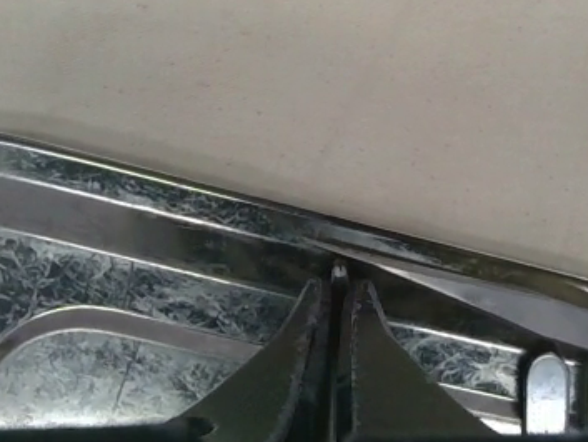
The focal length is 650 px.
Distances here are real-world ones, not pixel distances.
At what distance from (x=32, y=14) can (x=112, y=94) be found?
0.024 m

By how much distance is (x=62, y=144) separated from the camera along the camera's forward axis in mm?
150

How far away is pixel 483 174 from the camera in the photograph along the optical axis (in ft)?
0.484

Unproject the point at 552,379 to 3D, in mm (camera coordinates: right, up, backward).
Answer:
(61, -38, -150)

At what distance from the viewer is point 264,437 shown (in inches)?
2.70

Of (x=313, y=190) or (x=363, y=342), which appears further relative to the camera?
(x=313, y=190)

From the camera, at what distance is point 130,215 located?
15.0 cm

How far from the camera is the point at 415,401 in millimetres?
80

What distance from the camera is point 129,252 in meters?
0.152

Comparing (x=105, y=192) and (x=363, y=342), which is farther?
(x=105, y=192)

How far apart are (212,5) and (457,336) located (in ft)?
0.308

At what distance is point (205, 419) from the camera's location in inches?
2.99

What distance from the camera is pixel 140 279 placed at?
0.501 feet

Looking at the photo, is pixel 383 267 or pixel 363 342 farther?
pixel 383 267

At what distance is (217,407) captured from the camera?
8.1 centimetres

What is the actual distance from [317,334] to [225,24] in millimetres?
76

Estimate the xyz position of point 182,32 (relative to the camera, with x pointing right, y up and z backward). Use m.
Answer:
(-0.025, 0.042, -0.147)

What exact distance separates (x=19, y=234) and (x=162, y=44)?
0.173ft

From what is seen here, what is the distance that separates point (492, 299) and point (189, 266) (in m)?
0.069

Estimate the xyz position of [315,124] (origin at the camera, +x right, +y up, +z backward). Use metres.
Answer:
(0.005, 0.022, -0.148)
